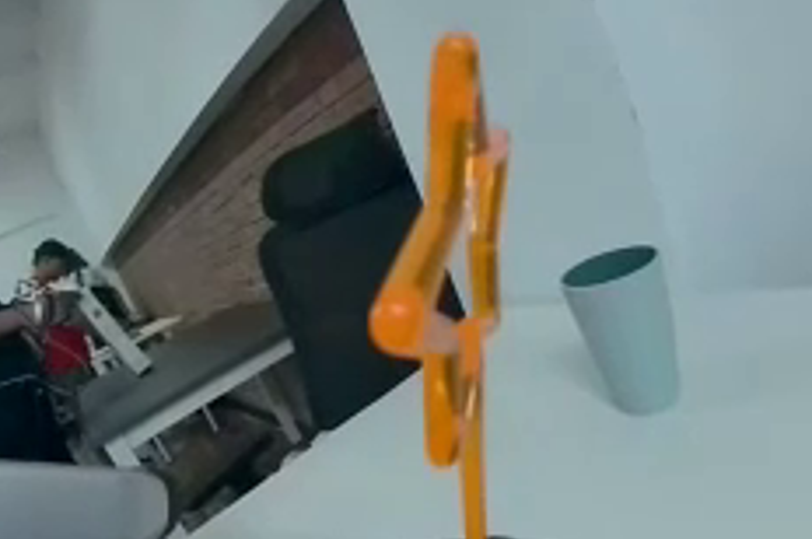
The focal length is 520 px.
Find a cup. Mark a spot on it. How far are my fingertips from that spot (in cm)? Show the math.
Where the fingertips would meet: at (445, 534), depth ≈ 10.7 cm
Cup: at (624, 323), depth ≈ 37.3 cm
Forward = object depth − fingertip depth = 37.3 − 10.7 = 26.6 cm
Right of the fingertips ≈ 11.3 cm
Down from the fingertips ≈ -2.6 cm
Distance = √(forward² + right² + down²) = √(26.6² + 11.3² + (-2.6)²) = 29.0 cm
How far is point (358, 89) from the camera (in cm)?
115.5
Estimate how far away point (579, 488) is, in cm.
35.1
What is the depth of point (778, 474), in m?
0.29
